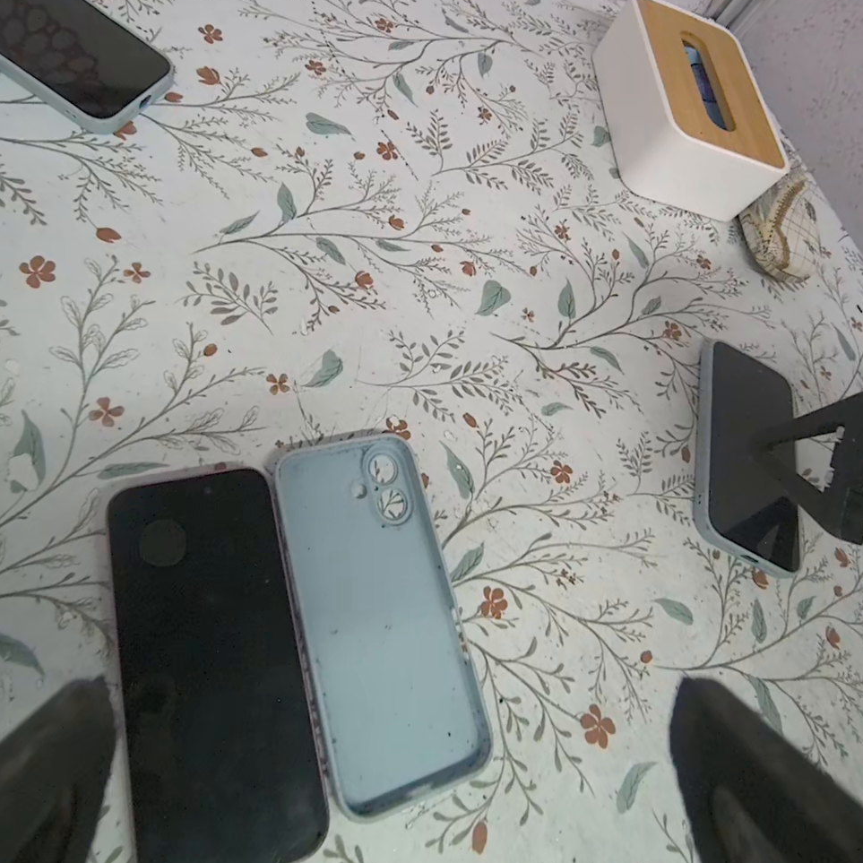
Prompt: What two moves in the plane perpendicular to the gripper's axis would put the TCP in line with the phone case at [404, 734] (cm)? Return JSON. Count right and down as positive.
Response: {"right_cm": 0.8, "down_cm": 16.8}

